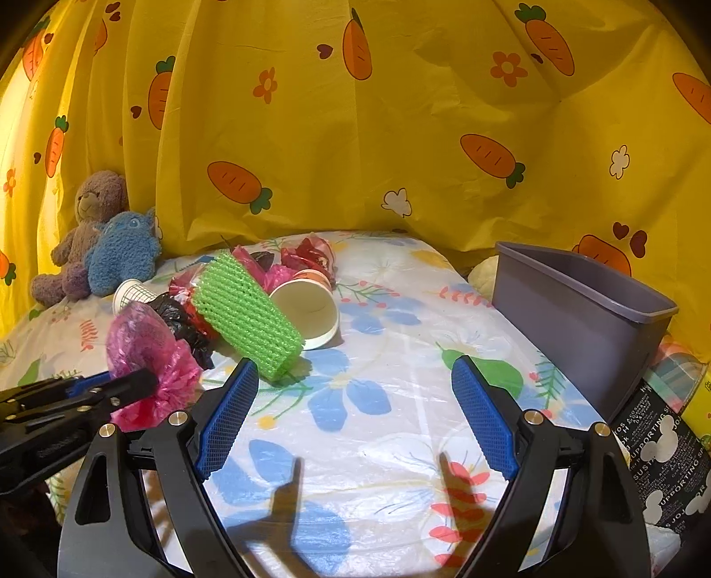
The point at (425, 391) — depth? around 20.8 cm
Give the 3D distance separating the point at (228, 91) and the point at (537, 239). around 77.7 cm
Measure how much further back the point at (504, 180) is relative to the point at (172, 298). around 24.2 cm
